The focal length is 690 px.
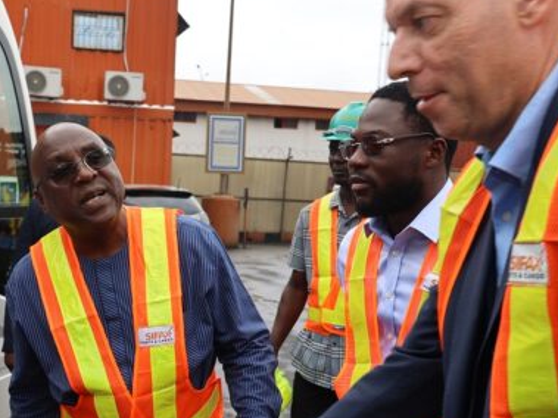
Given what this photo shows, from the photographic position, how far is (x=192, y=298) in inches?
78.0

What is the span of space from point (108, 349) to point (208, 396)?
35 centimetres

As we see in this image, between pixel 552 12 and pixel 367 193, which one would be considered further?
pixel 367 193

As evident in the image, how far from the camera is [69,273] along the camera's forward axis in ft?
6.35

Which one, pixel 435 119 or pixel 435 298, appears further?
pixel 435 298

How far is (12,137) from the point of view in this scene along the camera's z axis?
391cm

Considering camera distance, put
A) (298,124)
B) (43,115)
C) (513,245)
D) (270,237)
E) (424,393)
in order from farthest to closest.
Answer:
(298,124) > (270,237) > (43,115) > (424,393) > (513,245)

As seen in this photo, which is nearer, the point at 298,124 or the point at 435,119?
the point at 435,119

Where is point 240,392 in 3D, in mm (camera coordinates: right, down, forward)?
(-114, 545, 2025)

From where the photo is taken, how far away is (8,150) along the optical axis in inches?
152

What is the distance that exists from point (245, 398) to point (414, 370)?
620 millimetres

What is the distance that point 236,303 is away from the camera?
205cm

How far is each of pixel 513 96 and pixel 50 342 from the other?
4.46 feet

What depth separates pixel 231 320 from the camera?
2.04 meters

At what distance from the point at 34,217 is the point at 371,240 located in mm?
1969

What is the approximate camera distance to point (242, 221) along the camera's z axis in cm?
1864

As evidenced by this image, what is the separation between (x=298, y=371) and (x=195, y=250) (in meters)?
1.59

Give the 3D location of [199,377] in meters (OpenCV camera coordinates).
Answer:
(-0.23, 0.49, 1.97)

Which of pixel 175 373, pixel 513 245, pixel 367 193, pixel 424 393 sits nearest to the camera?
pixel 513 245

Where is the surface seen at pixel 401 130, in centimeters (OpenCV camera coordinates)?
(40, -26, 244)

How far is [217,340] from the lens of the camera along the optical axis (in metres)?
2.05

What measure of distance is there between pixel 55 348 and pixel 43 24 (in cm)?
1289

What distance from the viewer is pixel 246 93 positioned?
96.3 ft
